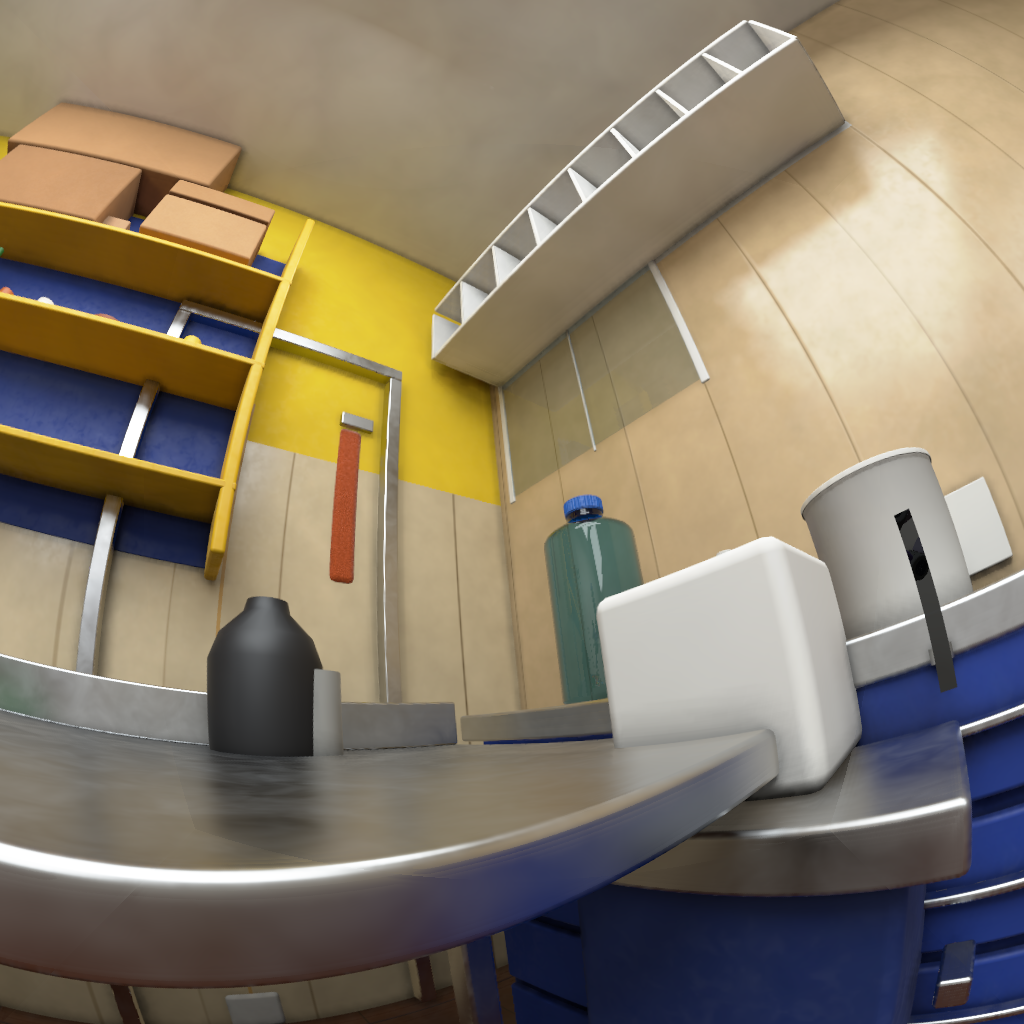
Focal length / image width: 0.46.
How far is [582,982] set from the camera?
54.4cm

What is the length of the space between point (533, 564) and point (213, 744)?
1228 mm

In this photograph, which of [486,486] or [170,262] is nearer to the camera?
[170,262]

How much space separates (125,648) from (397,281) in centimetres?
187.5

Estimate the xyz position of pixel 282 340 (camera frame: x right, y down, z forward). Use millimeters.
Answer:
(-790, -591, 1409)

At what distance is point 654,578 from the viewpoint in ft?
4.015

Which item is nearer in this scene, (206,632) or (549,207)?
(206,632)

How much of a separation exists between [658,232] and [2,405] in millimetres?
2100

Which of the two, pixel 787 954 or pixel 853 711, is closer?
pixel 787 954

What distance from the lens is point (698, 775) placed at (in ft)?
0.777

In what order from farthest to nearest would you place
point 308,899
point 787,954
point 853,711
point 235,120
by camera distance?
point 235,120, point 853,711, point 787,954, point 308,899

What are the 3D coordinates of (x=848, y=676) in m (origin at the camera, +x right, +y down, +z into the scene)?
(0.372, 0.182, 0.403)

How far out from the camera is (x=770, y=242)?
1.068m

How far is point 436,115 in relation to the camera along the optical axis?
1428mm

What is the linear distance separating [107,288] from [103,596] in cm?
105.2

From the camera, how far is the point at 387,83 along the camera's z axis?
4.122ft

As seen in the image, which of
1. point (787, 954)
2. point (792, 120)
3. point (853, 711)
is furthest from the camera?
point (792, 120)

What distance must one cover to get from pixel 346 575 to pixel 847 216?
177.1 cm

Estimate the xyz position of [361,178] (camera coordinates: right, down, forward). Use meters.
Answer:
(-0.671, -1.488, 1.650)

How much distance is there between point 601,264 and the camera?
144.8 centimetres

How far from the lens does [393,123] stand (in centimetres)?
143.2

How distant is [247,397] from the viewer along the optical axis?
1.056 m

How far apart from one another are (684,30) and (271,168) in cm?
184.3
